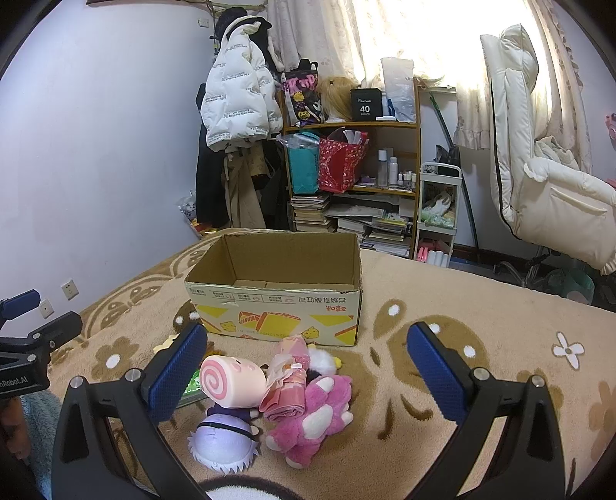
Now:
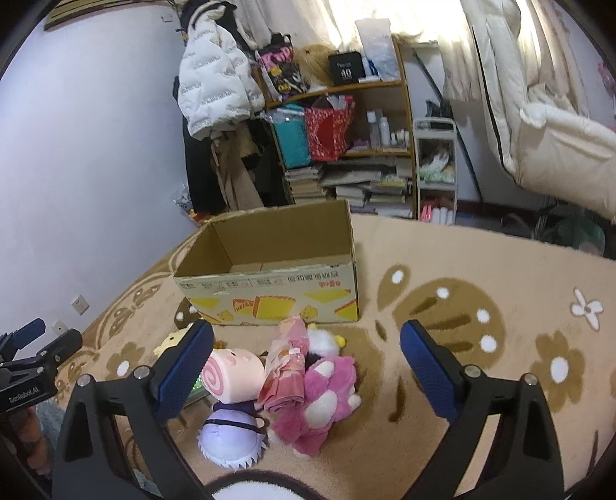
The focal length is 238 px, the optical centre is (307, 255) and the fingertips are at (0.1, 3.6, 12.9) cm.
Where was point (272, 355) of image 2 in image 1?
[276, 367]
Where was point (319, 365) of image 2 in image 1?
[321, 380]
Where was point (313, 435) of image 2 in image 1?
[307, 445]
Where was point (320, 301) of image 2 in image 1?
[324, 324]
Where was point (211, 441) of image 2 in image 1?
[206, 443]
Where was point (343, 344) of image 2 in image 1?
[340, 365]
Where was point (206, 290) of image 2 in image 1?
[216, 299]
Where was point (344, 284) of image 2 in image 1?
[349, 310]
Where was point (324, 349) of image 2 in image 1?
[324, 367]
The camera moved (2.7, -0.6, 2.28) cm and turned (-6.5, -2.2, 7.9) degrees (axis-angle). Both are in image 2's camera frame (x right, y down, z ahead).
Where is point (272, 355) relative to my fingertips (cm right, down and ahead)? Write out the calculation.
In image 1: (276, 367)
Lens distortion: small
Corrected for the turn = (276, 367) rotated by (6.5, 2.2, -7.9) degrees = (300, 338)
Parallax in x = 300 - 272 = 28 px
Pixels from centre = 300 - 307 = -7 px
Depth = (focal length * move right - pixels from centre * move ahead) / parallax = (238 * 2.7 - (-7) * 2.28) / 28 = (642.6 - (-15.96)) / 28 = 658.56 / 28 = 23.5 cm
Right of the camera ≈ -3.6 cm
Down from the camera ≈ 10.6 cm
From the fingertips = (right, down, depth) - fingertips = (-3.6, 10.6, 23.5) - (0.1, 3.6, 12.9) = (-3.7, 7.0, 10.6) cm
Between the fingers? no
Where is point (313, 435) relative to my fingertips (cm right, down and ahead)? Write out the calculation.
In image 1: (307, 445)
Lens distortion: too large to triangulate
Depth ≈ 18.3 cm
Right of the camera ≈ 0.6 cm
Down from the camera ≈ 17.6 cm
From the fingertips = (right, down, depth) - fingertips = (0.6, 17.6, 18.3) - (0.1, 3.6, 12.9) = (0.5, 14.0, 5.4) cm
Between the fingers? no
